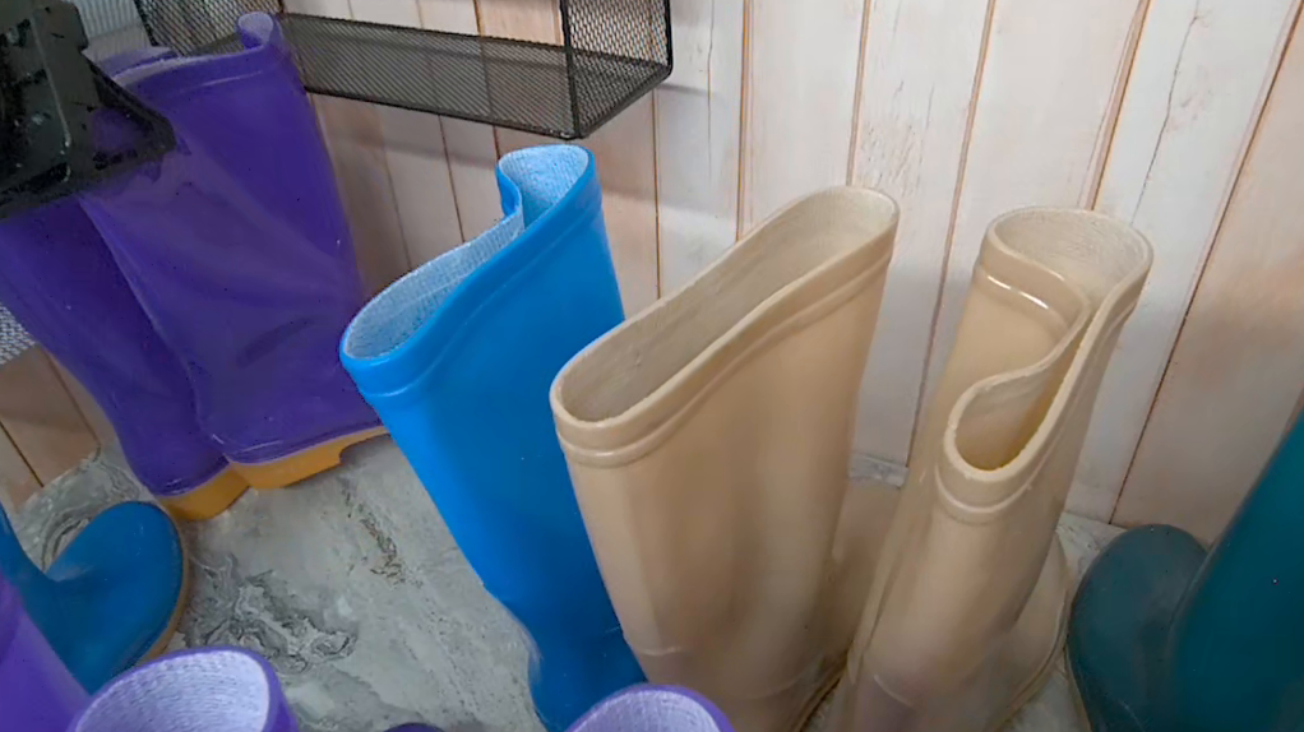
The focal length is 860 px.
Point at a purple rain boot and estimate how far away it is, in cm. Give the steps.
Position in the image: (226, 231)
Endpoints: (159, 57), (320, 471)
Size in the image = sqrt((320 - 159)^2 + (471 - 57)^2) = 444 px
Real size ≈ 26.5 cm
Distance = focal length * real size / size in the image = 860 * 26.5 / 444 = 51.3 cm
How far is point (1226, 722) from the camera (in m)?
0.349
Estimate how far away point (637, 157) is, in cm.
64.6
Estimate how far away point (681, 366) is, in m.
0.293
